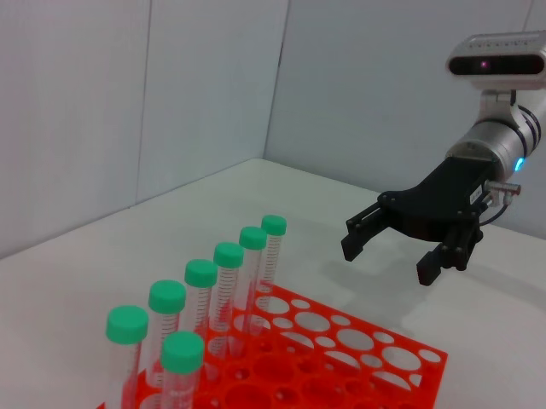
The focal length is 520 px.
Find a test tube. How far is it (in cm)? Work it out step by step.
Location: (182, 351)
Endpoints: (164, 370), (198, 370)
Apparent span = 198 − 164 = 34 px
Real span ≈ 1.6 cm
Distance = focal length × real span ÷ apparent span = 520 × 1.6 ÷ 34 = 24.5 cm
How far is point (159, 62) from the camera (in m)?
0.64
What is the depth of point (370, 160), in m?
0.94
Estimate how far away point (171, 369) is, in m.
0.25
